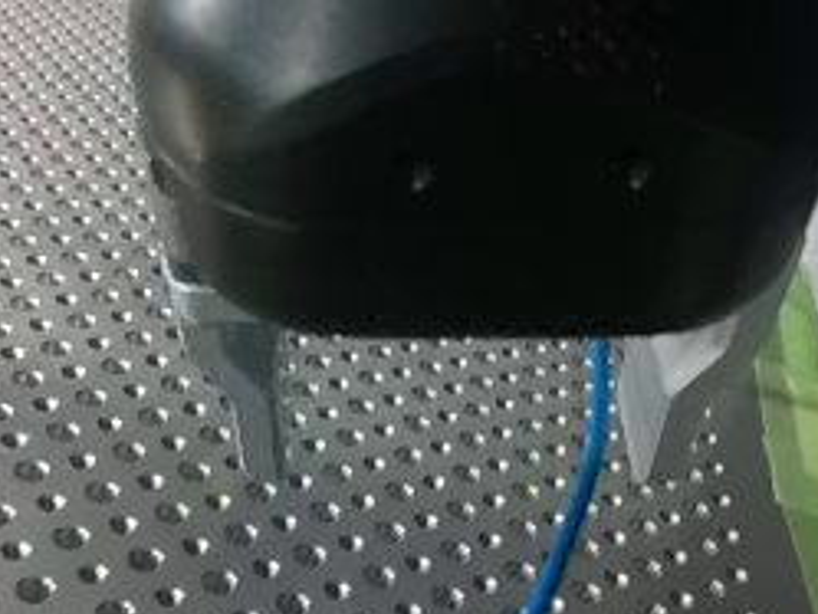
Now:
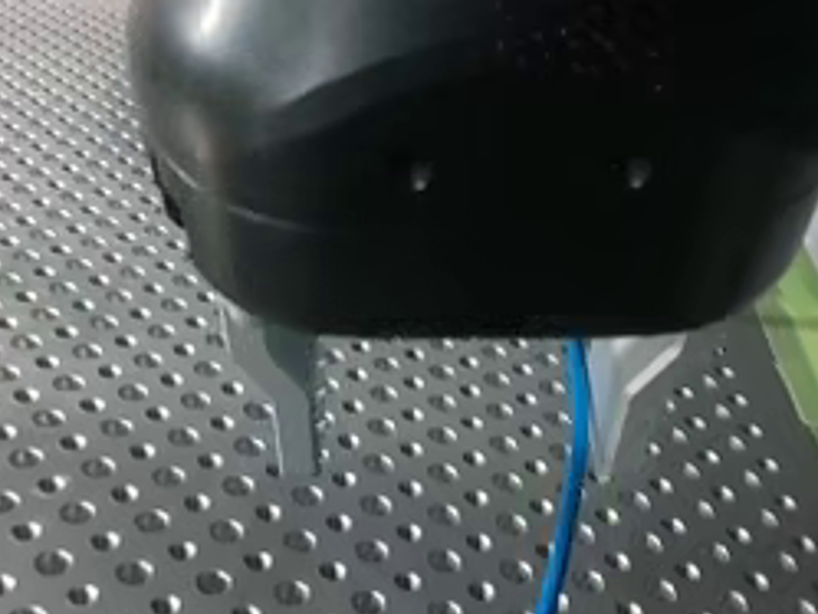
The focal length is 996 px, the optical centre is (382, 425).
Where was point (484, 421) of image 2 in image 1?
[453, 449]
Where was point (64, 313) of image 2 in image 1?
[68, 281]
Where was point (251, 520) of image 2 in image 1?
[199, 507]
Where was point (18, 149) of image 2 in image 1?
[65, 120]
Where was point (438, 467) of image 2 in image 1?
[397, 486]
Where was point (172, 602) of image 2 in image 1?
[100, 572]
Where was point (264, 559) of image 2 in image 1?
[202, 546]
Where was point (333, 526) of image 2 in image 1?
[279, 525]
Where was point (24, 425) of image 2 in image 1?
[2, 381]
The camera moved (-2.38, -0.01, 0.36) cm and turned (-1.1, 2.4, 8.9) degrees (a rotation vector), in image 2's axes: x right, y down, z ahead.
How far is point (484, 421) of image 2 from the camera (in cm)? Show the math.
In image 1: (453, 449)
Lens distortion: small
Without the rotation = (453, 449) rotated by (1.1, -2.4, -8.9) degrees = (413, 422)
Disparity in x = 413 - 484 = -71 px
Pixels from centre = 413 - 382 = 31 px
Depth = (focal length * move right - pixels from centre * move ahead) / disparity = (996 * (-2.38) - 31 * 0.36) / (-71) = (-2370.48 - 11.16) / (-71) = -2381.64 / (-71) = 33.5 cm
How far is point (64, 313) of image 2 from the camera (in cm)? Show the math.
In image 1: (68, 281)
Lens distortion: small
Without the rotation = (68, 281) rotated by (1.1, -2.4, -8.9) degrees = (0, 314)
Disparity in x = 0 - 64 = -64 px
Pixels from centre = 0 - 382 = -382 px
Depth = (focal length * move right - pixels from centre * move ahead) / disparity = (996 * (-2.38) - (-382) * 0.36) / (-64) = (-2370.48 - (-137.52)) / (-64) = -2232.96 / (-64) = 34.9 cm
